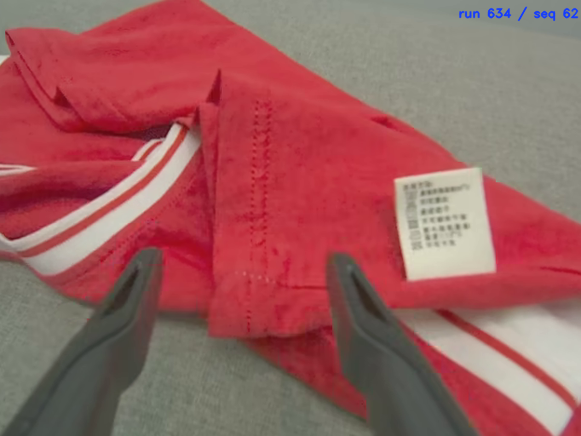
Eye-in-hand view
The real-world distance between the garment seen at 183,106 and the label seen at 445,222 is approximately 0.127 m.
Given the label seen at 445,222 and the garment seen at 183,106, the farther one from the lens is the garment.
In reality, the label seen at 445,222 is 0.026 m wide.
